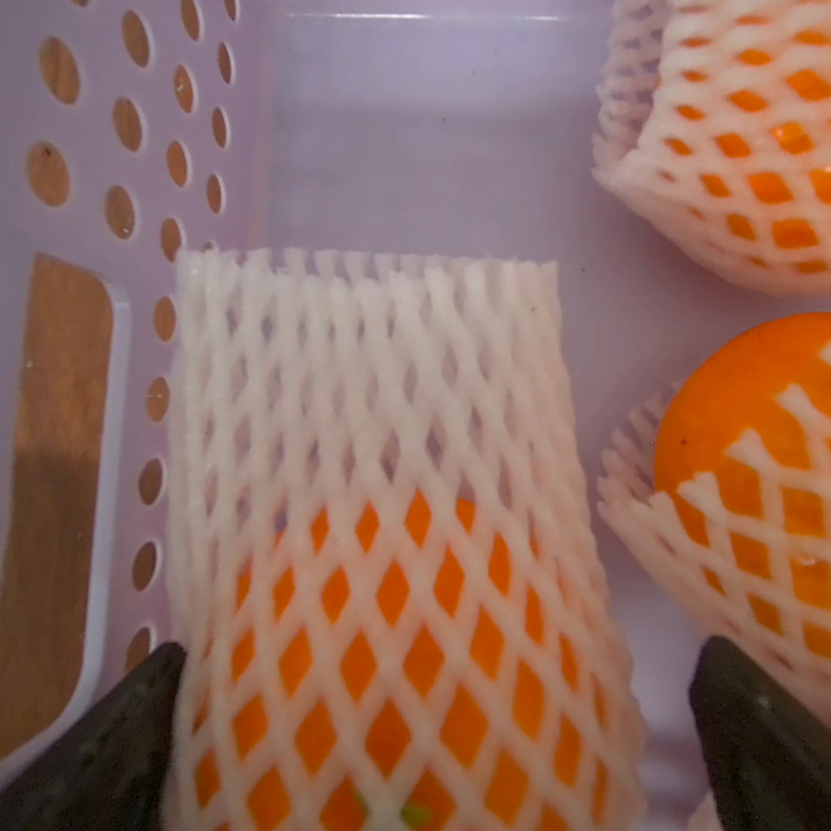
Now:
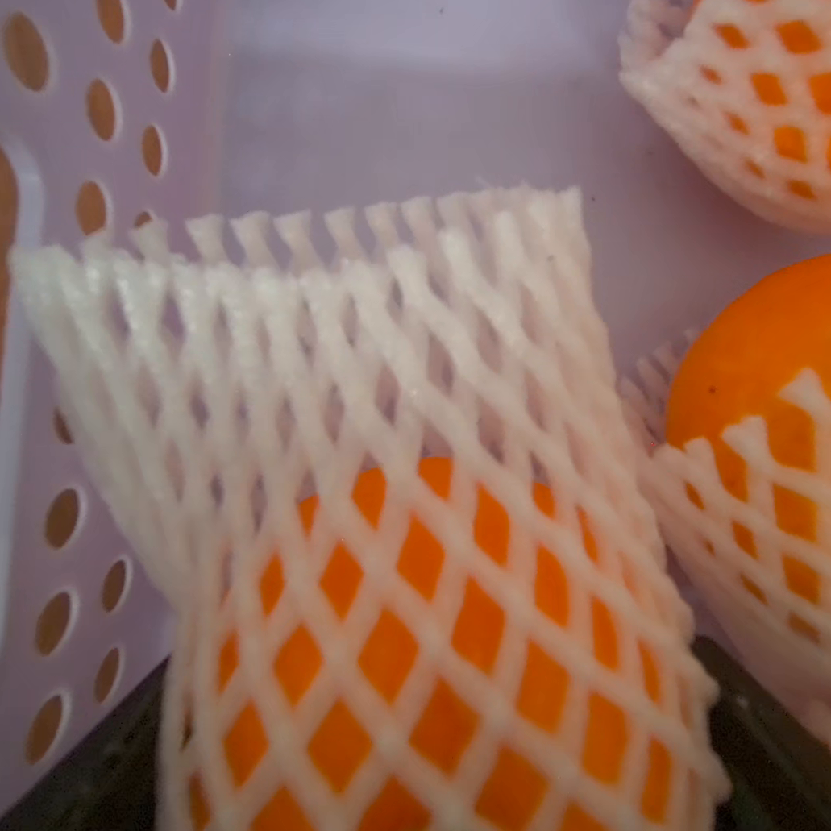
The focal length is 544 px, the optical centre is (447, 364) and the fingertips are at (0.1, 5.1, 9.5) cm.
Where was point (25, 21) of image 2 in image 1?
[119, 188]
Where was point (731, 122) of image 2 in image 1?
[688, 210]
